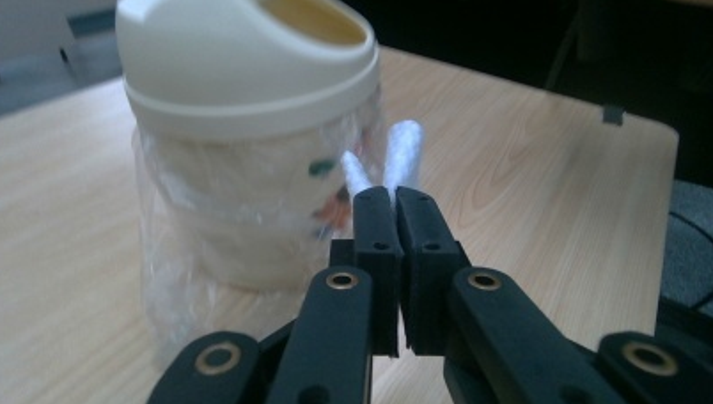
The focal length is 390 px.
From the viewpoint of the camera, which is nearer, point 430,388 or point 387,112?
point 430,388

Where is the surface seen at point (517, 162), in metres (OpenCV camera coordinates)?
(0.158, -0.039, 0.380)

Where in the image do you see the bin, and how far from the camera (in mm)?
(242, 117), 163 mm

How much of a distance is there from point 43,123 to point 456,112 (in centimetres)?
45.6

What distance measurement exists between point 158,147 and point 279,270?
9.7cm

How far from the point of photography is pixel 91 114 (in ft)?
1.386

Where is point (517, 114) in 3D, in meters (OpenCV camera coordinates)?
(0.188, -0.103, 0.452)

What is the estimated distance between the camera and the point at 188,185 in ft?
0.621

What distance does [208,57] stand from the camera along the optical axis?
0.152 metres

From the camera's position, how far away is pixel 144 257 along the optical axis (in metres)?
0.270

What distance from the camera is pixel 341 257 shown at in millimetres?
91

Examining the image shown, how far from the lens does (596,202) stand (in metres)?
0.337

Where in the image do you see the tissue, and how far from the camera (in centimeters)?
(403,153), 14.3 centimeters

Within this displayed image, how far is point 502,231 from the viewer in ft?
1.004

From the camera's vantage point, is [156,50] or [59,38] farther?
[59,38]

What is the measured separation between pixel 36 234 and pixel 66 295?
0.075 m

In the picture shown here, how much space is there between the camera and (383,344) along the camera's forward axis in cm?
8.1

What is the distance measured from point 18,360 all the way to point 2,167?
225mm

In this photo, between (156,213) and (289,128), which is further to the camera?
(156,213)
